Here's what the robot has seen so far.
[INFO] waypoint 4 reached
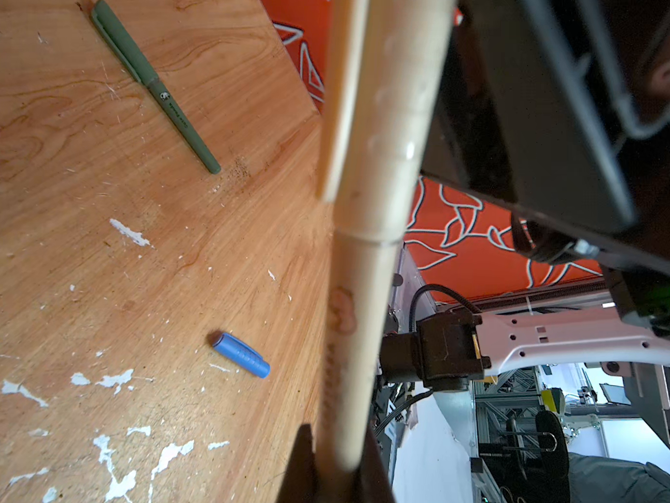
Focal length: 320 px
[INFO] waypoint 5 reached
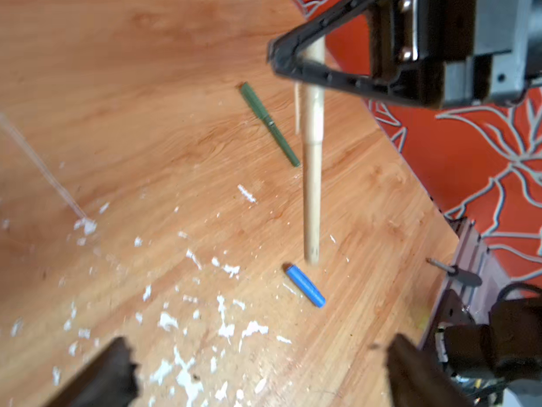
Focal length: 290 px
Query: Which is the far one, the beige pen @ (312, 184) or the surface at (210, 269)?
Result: surface at (210, 269)
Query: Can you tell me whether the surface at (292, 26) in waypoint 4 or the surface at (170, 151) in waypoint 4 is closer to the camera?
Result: surface at (170, 151) in waypoint 4
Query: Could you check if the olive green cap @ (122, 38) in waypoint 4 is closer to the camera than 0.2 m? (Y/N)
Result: N
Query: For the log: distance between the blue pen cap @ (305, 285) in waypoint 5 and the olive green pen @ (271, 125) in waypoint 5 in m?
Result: 0.210
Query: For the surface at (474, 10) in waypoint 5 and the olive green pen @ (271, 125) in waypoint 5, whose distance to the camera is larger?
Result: olive green pen @ (271, 125) in waypoint 5
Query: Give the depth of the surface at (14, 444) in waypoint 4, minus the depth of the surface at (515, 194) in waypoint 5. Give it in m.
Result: -0.448
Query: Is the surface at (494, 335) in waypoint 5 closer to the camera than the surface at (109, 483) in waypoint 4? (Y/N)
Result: N
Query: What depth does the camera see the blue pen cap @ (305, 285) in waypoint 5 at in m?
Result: 0.354
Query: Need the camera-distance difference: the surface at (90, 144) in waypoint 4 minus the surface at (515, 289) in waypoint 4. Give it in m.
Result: -0.515
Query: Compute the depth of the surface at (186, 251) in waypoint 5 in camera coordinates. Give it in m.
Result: 0.300
